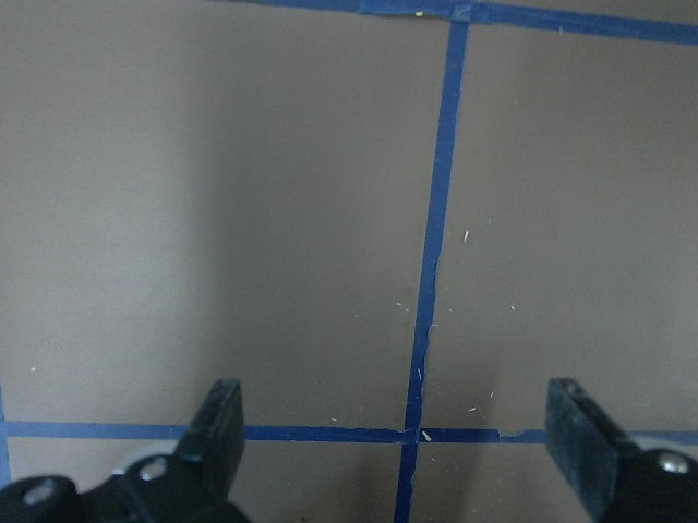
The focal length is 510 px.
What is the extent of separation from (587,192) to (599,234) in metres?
0.03

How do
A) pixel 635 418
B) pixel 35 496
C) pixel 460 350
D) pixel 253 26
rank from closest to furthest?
pixel 35 496, pixel 253 26, pixel 460 350, pixel 635 418

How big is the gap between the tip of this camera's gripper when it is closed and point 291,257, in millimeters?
134

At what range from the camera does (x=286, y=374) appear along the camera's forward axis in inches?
11.60

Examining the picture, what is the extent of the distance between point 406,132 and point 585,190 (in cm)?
10.5

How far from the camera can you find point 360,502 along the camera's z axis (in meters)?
0.32

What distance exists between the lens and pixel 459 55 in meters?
0.26

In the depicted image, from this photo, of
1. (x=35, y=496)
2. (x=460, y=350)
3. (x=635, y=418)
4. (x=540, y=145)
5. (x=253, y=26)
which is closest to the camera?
(x=35, y=496)

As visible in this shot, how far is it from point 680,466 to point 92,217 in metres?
0.27

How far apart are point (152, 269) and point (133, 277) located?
0.01m

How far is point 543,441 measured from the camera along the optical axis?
319mm

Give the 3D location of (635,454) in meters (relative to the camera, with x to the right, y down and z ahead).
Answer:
(0.058, 0.041, 0.107)

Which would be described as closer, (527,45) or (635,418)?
(527,45)

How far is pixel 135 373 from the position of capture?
0.944 feet

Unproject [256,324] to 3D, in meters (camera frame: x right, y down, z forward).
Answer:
(-0.056, 0.036, 0.286)

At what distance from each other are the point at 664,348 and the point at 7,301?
37.8 centimetres

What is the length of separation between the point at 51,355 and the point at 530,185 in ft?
0.92

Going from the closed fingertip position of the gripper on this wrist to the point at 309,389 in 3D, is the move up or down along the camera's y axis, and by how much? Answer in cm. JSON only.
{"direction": "down", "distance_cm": 3.7}

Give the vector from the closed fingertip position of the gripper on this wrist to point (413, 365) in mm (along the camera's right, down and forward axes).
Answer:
(22, 23, 140)

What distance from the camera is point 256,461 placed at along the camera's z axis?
0.31 meters

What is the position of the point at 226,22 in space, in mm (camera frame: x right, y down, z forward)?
(-64, -116, 248)

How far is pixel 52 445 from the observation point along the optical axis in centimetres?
29.5

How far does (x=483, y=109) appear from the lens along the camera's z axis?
267 millimetres

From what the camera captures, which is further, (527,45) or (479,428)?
(479,428)

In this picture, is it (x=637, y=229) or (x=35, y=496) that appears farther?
(x=637, y=229)

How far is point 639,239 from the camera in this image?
0.29m

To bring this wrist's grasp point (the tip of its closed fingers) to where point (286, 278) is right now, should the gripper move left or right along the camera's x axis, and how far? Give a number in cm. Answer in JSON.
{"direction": "left", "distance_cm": 5.1}
